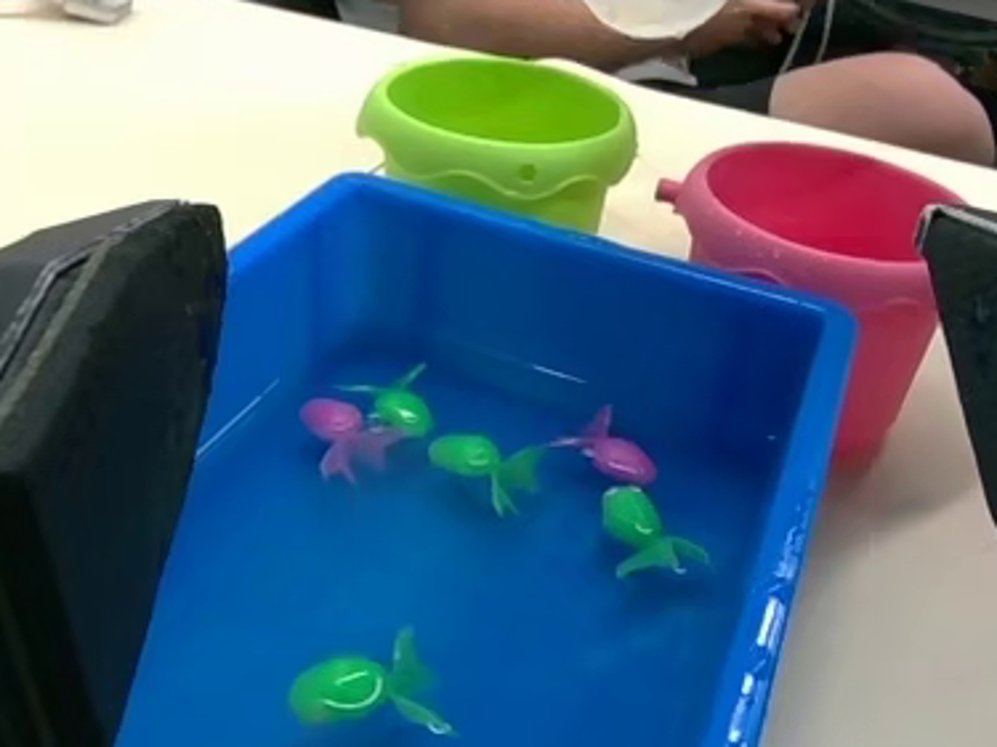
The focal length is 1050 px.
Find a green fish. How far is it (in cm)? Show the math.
Location: (341, 689)
Edge pixels: (329, 722), (432, 680)
Apparent size = sqrt((432 - 329)^2 + (722 - 680)^2) = 111 px
Real size: about 2.8 cm
Distance = focal length * real size / apparent size = 1050 * 2.8 / 111 = 26.5 cm
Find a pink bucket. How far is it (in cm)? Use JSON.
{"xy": [790, 213], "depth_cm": 41.1}
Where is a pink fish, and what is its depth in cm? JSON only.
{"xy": [336, 424], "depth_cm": 34.6}
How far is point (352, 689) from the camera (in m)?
0.25
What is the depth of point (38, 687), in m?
0.07
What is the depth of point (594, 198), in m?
0.40
